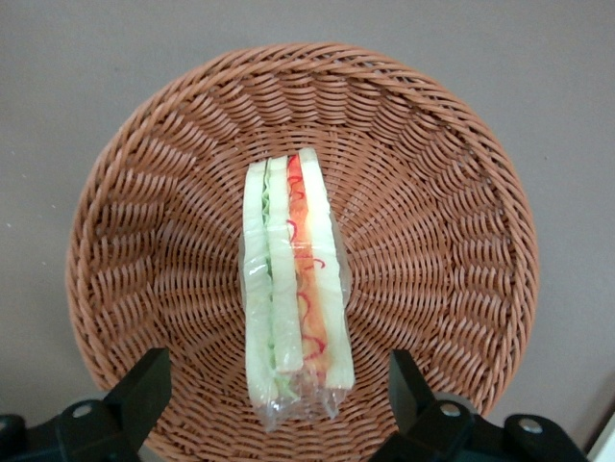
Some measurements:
Give me the range from the camera to the sandwich near (293,289). Roughly is fine.
=> 18 centimetres
Determine whether the gripper is lined up with the sandwich near (293,289) to a tolerance of 4 centimetres.
=> Yes
